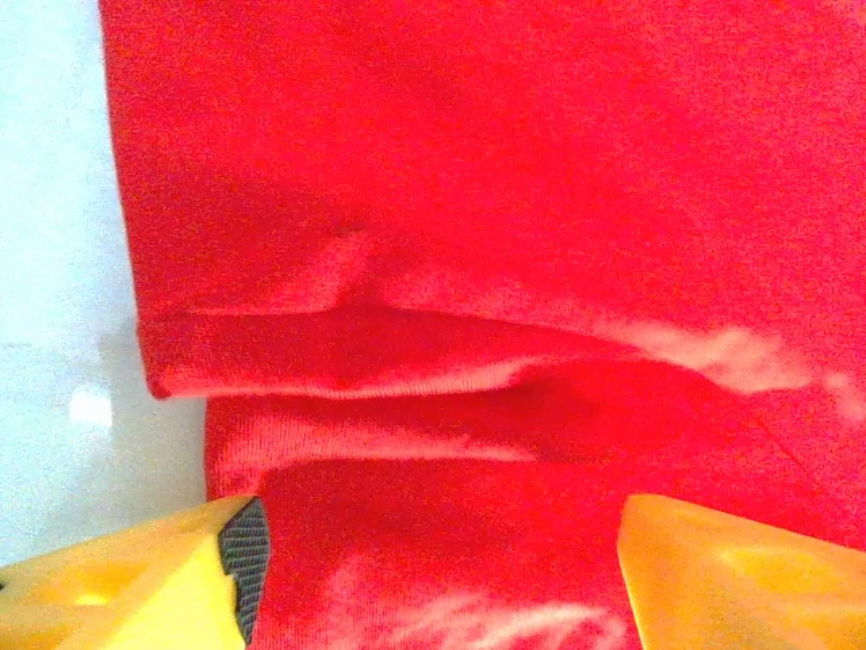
I need to know whether the red cloth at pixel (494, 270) is less than 7 centimeters from the hand's fingertips. Answer: Yep
